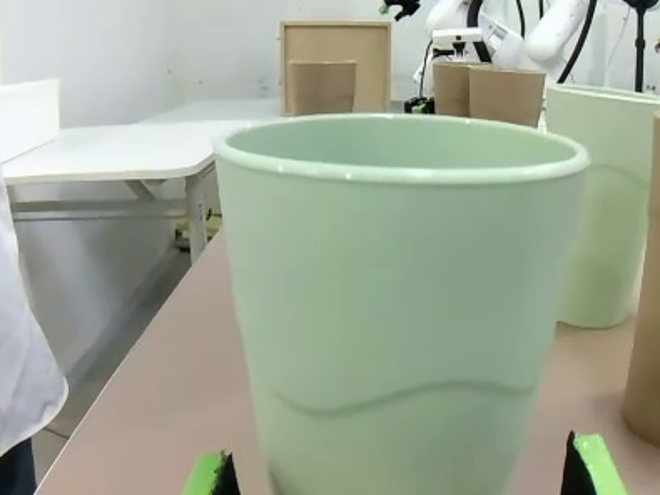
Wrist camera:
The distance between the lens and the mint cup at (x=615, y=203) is 35.5 cm.
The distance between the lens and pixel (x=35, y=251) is 183.8 cm.
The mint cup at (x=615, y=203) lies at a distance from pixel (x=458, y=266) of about 29.7 cm.
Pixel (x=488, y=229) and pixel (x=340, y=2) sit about 347.1 cm from each other.
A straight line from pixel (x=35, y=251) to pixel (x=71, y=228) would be 25.5 cm long.
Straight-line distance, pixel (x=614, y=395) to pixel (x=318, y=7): 331.8 cm.
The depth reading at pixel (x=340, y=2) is 328.1 cm.
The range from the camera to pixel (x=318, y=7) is 328.7 cm.
